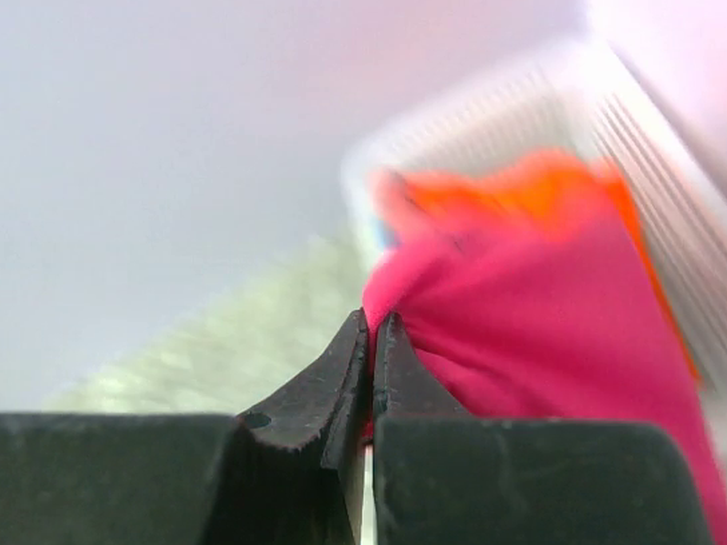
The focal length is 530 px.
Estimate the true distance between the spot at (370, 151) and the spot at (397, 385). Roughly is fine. approx. 44 cm
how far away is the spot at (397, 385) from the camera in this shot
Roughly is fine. approx. 9 cm
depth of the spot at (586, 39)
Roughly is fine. approx. 46 cm
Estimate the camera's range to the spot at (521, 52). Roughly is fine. approx. 51 cm
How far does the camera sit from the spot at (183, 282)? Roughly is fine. approx. 64 cm
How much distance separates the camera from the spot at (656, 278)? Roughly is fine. approx. 44 cm
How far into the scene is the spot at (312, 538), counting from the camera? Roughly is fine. approx. 6 cm
